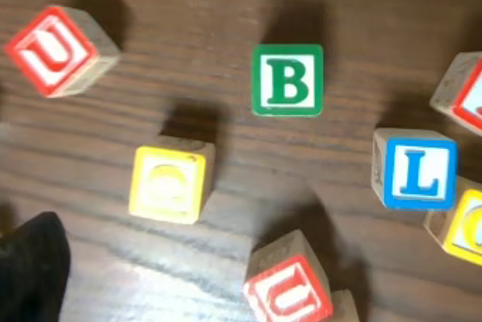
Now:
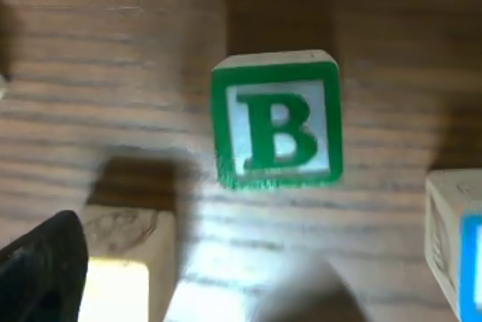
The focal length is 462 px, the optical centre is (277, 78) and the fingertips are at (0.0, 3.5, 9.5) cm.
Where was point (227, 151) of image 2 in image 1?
[258, 92]
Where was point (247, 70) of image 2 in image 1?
[273, 47]
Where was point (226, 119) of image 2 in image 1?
[259, 74]
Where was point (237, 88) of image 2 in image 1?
[267, 56]
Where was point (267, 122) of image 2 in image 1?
[282, 77]
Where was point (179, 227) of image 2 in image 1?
[217, 154]
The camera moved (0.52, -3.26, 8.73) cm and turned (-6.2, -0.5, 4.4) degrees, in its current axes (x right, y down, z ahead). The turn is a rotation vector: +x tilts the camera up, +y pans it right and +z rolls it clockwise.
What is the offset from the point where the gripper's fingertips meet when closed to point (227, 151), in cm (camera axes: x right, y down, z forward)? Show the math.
In image 1: (258, 92)
Lens distortion: small
Without the rotation = (258, 92) rotated by (6.2, 0.5, -4.4) degrees = (261, 43)
Disparity in y = 43 − 151 = -108 px
Pixels from centre = 43 − 78 = -35 px
Depth = (focal length × move down − pixels from centre × move ahead) / disparity = (462 × (-3.26) − (-35) × 8.73) / (-108) = (-1506.12 − (-305.55)) / (-108) = -1200.57 / (-108) = 11.1 cm
Right of the camera = (x − centre x) × depth / focal length = (227 − 277) × 11.1 / 462 = -1.2 cm
Down from the camera = (y − centre y) × depth / focal length = (151 − 78) × 11.1 / 462 = 1.8 cm
From the fingertips = (right, down, depth) − fingertips = (-1.2, 1.8, 11.1) − (0.0, 3.5, 9.5) = (-1.2, -1.7, 1.6) cm
Between the fingers? no
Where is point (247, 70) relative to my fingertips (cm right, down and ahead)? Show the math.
In image 1: (273, 47)
Lens distortion: small
Without the rotation = (273, 47) rotated by (6.2, 0.5, -4.4) degrees = (273, -3)
Disparity in y = -3 − 70 = -73 px
Pixels from centre = -3 − 78 = -81 px
Depth = (focal length × move down − pixels from centre × move ahead) / disparity = (462 × (-3.26) − (-81) × 8.73) / (-73) = (-1506.12 − (-707.13)) / (-73) = -798.99 / (-73) = 10.9 cm
Right of the camera = (x − centre x) × depth / focal length = (247 − 277) × 10.9 / 462 = -0.7 cm
Down from the camera = (y − centre y) × depth / focal length = (70 − 78) × 10.9 / 462 = -0.2 cm
From the fingertips = (right, down, depth) − fingertips = (-0.7, -0.2, 10.9) − (0.0, 3.5, 9.5) = (-0.7, -3.7, 1.4) cm
Between the fingers? no
